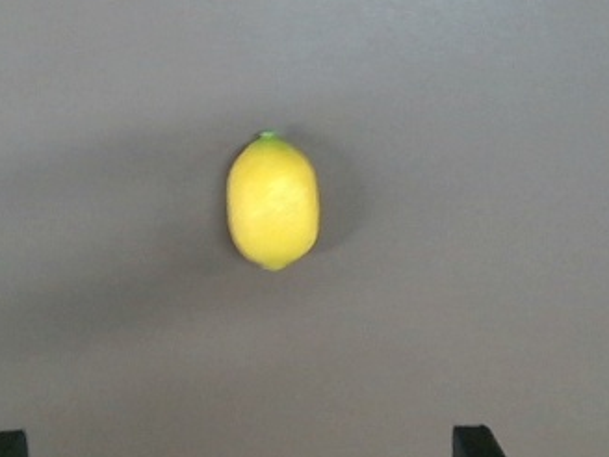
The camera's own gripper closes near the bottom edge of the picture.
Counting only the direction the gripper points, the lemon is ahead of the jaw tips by 12.2 in.
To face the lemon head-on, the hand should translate 0.1 in to the right and 0.9 in up.
